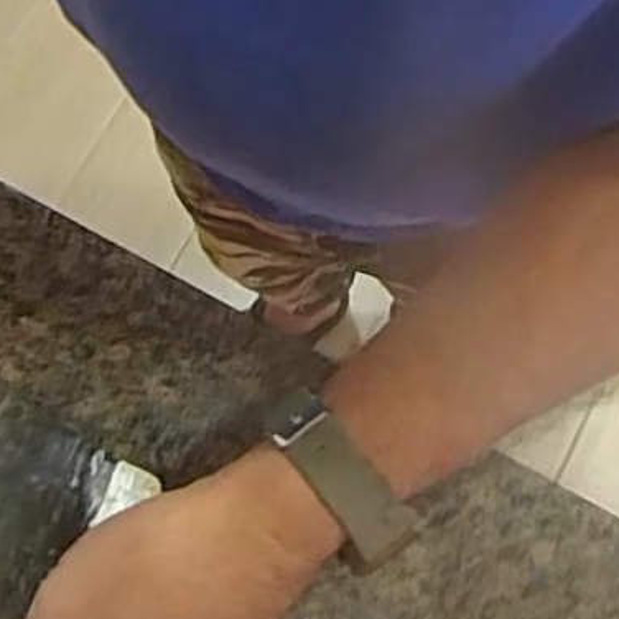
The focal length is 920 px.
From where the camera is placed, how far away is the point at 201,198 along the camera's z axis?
2.235 ft

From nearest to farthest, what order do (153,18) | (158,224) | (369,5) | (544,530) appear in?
(369,5), (153,18), (544,530), (158,224)

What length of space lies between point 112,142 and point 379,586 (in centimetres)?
114.3

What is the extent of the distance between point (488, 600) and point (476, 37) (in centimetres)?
21.0

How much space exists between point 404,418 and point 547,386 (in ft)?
0.146

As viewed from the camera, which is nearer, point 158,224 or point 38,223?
point 38,223

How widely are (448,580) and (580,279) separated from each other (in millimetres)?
142

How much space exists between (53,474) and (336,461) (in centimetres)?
12.7

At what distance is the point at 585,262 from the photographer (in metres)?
0.267

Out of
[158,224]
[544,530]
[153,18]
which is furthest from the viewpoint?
[158,224]

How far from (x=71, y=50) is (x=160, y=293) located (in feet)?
3.860

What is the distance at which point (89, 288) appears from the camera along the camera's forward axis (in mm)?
383

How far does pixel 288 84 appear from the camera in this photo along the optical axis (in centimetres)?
29.9

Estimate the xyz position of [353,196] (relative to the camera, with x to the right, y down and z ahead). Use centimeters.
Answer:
(1.7, -4.3, 35.2)

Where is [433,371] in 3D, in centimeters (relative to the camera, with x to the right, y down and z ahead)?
(3.6, 1.8, 26.8)

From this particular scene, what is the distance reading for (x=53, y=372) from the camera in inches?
14.72

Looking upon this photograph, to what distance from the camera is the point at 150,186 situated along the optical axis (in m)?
1.373

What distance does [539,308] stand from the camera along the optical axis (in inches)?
10.59

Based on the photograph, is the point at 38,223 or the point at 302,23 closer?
the point at 302,23

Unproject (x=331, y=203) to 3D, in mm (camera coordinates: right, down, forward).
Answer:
(9, -42, 366)

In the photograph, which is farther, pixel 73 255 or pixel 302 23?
pixel 73 255

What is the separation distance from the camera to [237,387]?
1.220ft

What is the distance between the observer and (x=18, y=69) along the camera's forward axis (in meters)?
1.404
